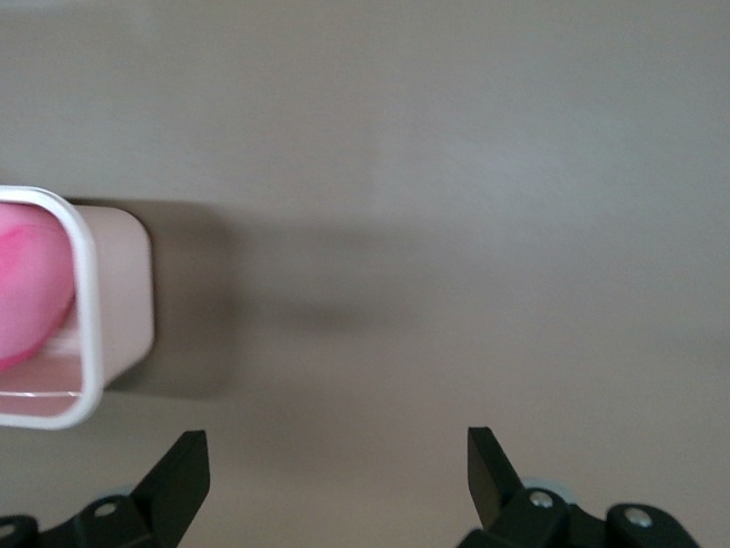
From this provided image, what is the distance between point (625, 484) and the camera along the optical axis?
512 millimetres

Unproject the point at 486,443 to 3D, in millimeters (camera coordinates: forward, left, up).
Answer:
(133, -36, -51)

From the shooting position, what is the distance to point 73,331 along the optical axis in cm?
54.6

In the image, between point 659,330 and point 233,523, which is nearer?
point 659,330

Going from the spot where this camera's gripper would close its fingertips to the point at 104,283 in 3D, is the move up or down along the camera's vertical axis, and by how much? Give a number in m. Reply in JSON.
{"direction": "up", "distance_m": 0.052}

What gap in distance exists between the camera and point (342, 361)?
1.750 feet

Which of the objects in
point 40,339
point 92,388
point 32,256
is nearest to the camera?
point 92,388

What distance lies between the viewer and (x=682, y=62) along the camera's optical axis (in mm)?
431

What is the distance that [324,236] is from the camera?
0.510 meters

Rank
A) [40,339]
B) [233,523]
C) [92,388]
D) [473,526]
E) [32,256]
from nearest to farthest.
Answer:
[92,388]
[32,256]
[40,339]
[473,526]
[233,523]

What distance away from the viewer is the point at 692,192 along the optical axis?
0.450 metres

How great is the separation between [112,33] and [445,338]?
52.0 cm

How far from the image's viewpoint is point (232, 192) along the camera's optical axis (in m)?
0.516

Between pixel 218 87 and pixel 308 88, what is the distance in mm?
105

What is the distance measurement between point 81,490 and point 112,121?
508 mm

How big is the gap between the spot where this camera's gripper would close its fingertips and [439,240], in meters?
0.356

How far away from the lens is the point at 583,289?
1.579ft

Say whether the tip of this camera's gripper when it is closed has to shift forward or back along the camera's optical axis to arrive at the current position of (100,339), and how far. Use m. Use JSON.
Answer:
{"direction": "forward", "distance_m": 0.258}

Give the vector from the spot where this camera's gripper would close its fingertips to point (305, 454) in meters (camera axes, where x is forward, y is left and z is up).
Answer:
(0.398, 0.069, -0.169)

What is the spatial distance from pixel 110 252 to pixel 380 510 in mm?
442

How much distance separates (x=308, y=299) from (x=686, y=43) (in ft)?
1.538

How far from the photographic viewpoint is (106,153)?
1.734 feet

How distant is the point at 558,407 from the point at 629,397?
3.05 inches

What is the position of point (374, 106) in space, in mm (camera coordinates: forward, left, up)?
(478, -7, 183)

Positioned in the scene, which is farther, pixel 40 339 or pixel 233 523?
pixel 233 523

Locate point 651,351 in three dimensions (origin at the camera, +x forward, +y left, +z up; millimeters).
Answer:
(483, -313, -83)

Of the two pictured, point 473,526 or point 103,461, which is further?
point 103,461
